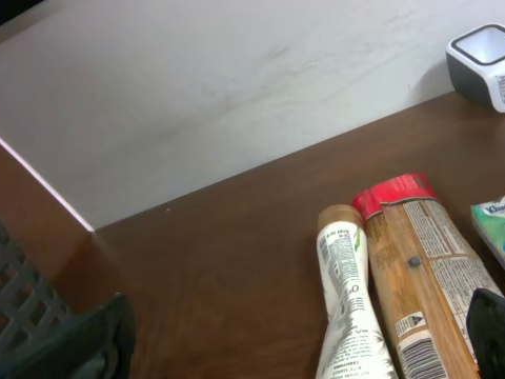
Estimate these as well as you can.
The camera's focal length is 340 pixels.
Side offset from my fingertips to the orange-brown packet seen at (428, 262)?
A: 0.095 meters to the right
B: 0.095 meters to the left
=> A
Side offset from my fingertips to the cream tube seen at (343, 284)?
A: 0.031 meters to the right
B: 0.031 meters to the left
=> A
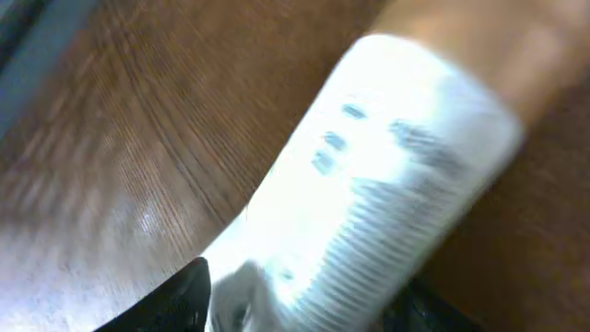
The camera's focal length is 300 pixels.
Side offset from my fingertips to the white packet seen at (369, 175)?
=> 0.017 meters to the right
